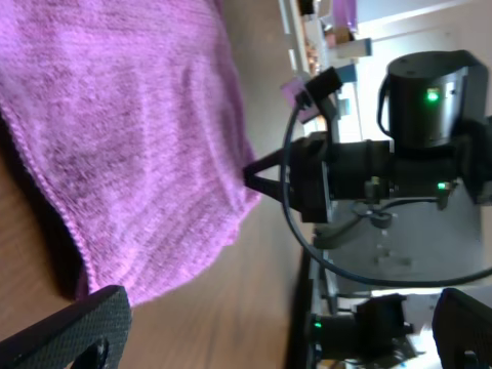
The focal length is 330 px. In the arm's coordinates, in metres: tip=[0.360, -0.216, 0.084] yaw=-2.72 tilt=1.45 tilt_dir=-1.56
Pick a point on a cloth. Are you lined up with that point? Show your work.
Cloth: pixel (106, 72)
Where the gripper would land if it went straight down: (14, 326)
Gap right in the picture ≈ -0.022 m (measured in the arm's xy plane; from this camera angle, the point appears right of the landing spot)
Gap up in the picture ≈ 0.124 m
Picture right, in the arm's axes = (cos(yaw), sin(yaw)) = (cos(-2.72), sin(-2.72)) = (-0.912, -0.409)
Picture up, in the arm's axes = (-sin(yaw), cos(yaw)) = (0.409, -0.912)
Move = gap right * picture right + gap up * picture up = -0.022 * (-0.912, -0.409) + 0.124 * (0.409, -0.912) = (0.071, -0.104) m
Target = tip + move = (0.360, -0.216) + (0.071, -0.104) = (0.431, -0.320) m
Distance to move = sqrt(0.071^2 + (-0.104)^2) = 0.126 m
Lined up (within 0.02 m)? 0.126 >= 0.02, so no
